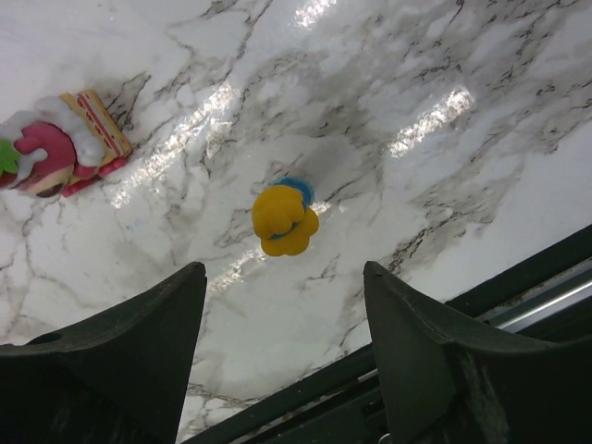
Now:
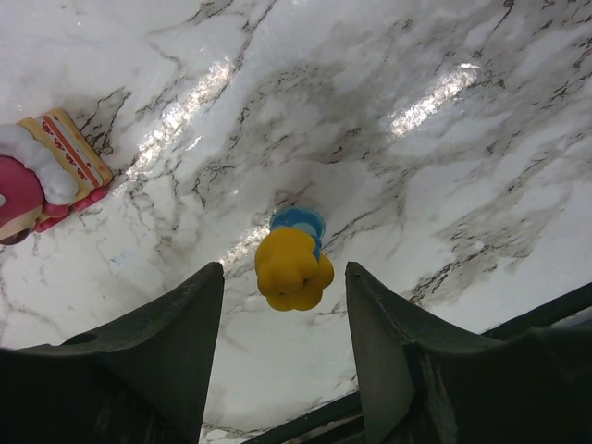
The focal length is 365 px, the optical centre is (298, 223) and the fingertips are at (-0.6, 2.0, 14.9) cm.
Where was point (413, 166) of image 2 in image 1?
[389, 140]
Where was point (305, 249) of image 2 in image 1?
[295, 200]
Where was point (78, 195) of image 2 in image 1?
[103, 159]
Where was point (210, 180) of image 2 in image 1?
[215, 153]
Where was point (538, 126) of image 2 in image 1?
[492, 104]
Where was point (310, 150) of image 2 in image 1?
[300, 125]
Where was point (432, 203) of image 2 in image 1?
[406, 172]
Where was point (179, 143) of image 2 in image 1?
[190, 120]
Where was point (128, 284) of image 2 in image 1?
[140, 250]
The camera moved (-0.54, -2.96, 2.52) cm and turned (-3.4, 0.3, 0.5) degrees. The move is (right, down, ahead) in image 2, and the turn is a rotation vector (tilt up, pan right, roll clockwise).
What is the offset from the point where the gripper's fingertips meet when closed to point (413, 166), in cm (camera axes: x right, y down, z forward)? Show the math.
Same point in image 1: (389, 140)
Lens distortion: small
With the camera's turn undone = (389, 140) rotated by (3.4, -0.3, -0.5) degrees = (388, 116)
Disparity in y = 116 - 166 = -50 px
Pixels from centre = 116 - 223 = -107 px
Depth = (focal length · move down - pixels from centre · move ahead) / disparity = (365 · (-2.96) - (-107) · 2.52) / (-50) = (-1080.4 - (-269.64)) / (-50) = -810.76 / (-50) = 16.2 cm
Right of the camera = (x - centre x) · depth / focal length = (413 - 298) · 16.2 / 365 = 5.1 cm
Down from the camera = (y - centre y) · depth / focal length = (166 - 223) · 16.2 / 365 = -2.5 cm
Offset = (right, down, depth) - fingertips = (5.1, -2.5, 16.2) - (-0.6, 2.0, 14.9) = (5.7, -4.5, 1.3) cm
Is that point where the fingertips would close? no
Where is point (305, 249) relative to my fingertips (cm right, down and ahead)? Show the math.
Same point in image 1: (295, 200)
Lens distortion: small
With the camera's turn undone = (295, 200) rotated by (3.4, -0.3, -0.5) degrees = (293, 178)
Disparity in y = 178 - 249 = -71 px
Pixels from centre = 178 - 223 = -45 px
Depth = (focal length · move down - pixels from centre · move ahead) / disparity = (365 · (-2.96) - (-45) · 2.52) / (-71) = (-1080.4 - (-113.4)) / (-71) = -967 / (-71) = 13.6 cm
Right of the camera = (x - centre x) · depth / focal length = (305 - 298) · 13.6 / 365 = 0.3 cm
Down from the camera = (y - centre y) · depth / focal length = (249 - 223) · 13.6 / 365 = 1.0 cm
Offset = (right, down, depth) - fingertips = (0.3, 1.0, 13.6) - (-0.6, 2.0, 14.9) = (0.9, -1.0, -1.3) cm
Is that point where the fingertips would close? maybe
